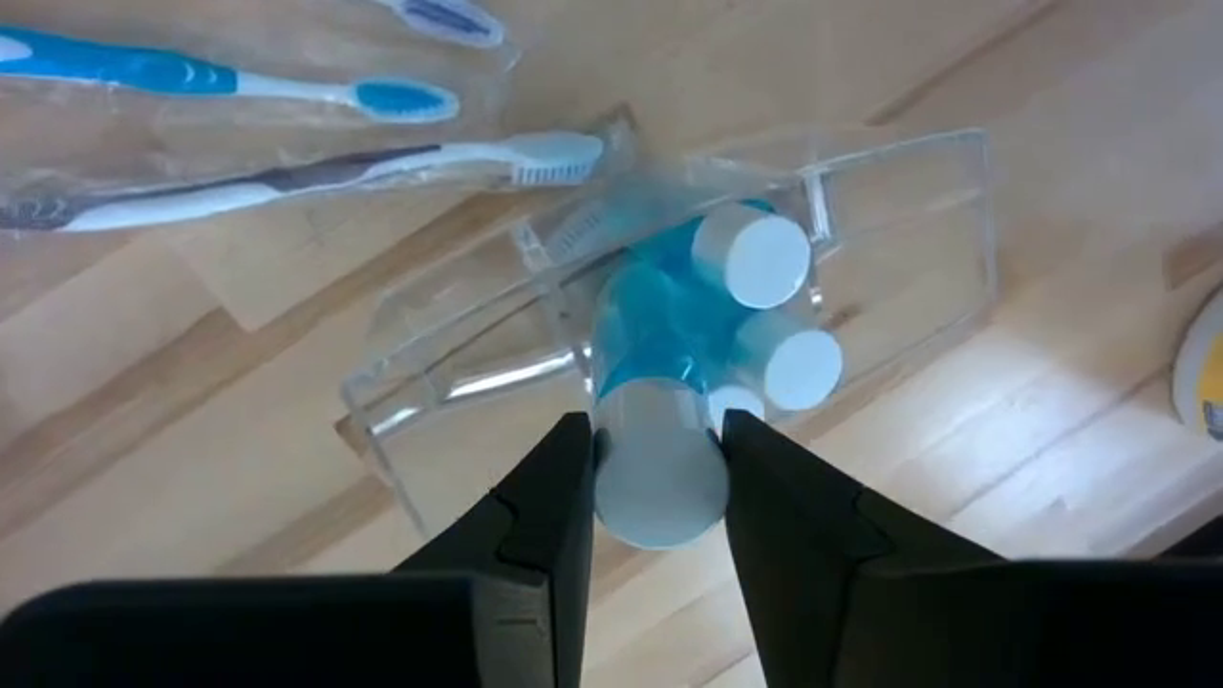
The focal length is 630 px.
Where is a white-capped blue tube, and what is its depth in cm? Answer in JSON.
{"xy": [658, 469], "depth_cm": 9.5}
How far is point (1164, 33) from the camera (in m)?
0.261
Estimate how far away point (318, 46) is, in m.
0.191
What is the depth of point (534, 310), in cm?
23.7
